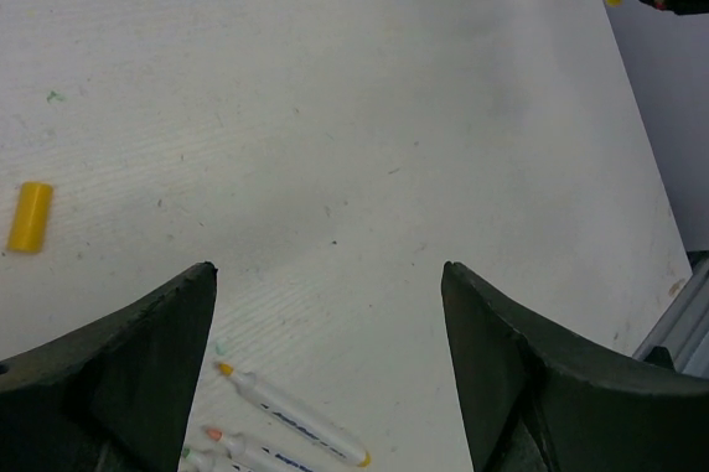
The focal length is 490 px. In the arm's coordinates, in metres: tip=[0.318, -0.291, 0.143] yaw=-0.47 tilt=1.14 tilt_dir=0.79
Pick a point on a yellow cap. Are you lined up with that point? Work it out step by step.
Yellow cap: at (27, 229)
Spot straight below the gripper: (208, 277)
Error right in the image ≈ -0.083 m
Error up in the image ≈ 0.020 m
Image right, in the arm's axes = (cos(yaw), sin(yaw)) = (cos(-0.47), sin(-0.47)) = (0.892, -0.453)
Image up, in the arm's axes = (-sin(yaw), cos(yaw)) = (0.453, 0.892)
Move = error right * image right + error up * image up = -0.083 * (0.892, -0.453) + 0.020 * (0.453, 0.892) = (-0.065, 0.055) m
Goal = tip + move = (0.318, -0.291) + (-0.065, 0.055) = (0.253, -0.236) m
Distance to move = sqrt((-0.065)^2 + 0.055^2) = 0.085 m
Lined up (within 0.02 m)? 0.085 >= 0.02, so no
